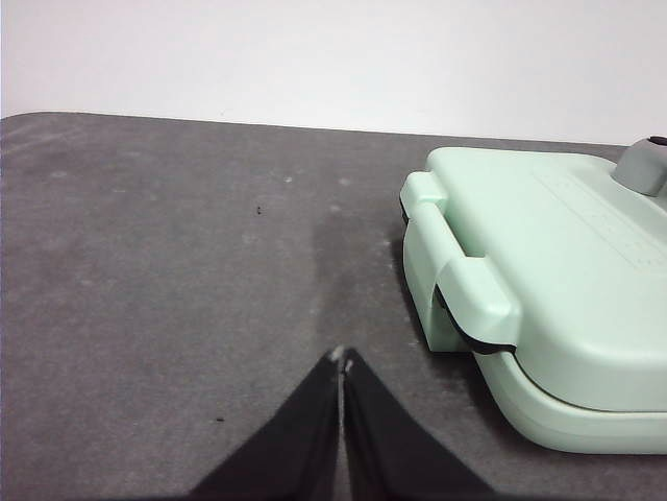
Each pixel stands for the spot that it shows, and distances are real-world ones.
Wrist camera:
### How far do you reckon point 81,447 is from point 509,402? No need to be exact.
Around 210 mm.

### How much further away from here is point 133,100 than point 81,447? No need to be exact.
Around 426 mm.

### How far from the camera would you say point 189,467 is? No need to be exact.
Around 229 mm.

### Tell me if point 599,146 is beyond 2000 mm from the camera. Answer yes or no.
No.

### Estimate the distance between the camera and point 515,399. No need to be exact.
Around 225 mm.

